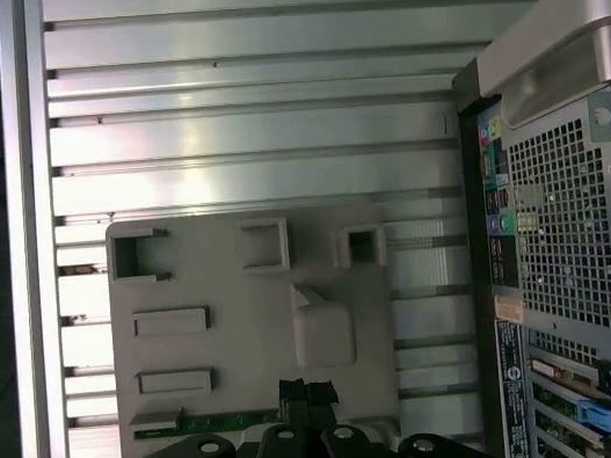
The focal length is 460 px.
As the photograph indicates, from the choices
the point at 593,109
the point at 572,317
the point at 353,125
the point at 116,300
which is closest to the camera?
the point at 593,109

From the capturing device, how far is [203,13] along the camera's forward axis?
367 millimetres

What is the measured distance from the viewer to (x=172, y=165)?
362 mm

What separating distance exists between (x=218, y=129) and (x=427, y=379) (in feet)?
0.86

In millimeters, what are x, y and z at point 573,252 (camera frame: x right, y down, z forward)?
(151, 13, 265)

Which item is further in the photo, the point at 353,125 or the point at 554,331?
the point at 353,125

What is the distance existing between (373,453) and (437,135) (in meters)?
0.31

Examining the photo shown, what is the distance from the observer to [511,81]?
29.8 cm

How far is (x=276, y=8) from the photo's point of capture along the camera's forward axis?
1.220 feet

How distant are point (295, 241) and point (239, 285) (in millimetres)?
55

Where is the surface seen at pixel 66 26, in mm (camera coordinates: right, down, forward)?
(-194, -165, 358)

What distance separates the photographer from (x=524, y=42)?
268mm

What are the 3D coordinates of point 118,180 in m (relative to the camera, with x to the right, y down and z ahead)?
(-0.149, -0.039, 0.356)

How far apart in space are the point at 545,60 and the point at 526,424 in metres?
0.26

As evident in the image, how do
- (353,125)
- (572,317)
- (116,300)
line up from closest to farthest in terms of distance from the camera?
(572,317) → (116,300) → (353,125)

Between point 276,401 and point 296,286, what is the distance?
91 mm

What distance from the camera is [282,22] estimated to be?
370 mm

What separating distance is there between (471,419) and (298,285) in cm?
17.6

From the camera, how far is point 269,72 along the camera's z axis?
1.209 ft

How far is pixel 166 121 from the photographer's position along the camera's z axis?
1.182ft

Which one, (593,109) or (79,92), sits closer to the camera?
(593,109)

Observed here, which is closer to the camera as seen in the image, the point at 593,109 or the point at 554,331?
the point at 593,109

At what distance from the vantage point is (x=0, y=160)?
1.12 metres
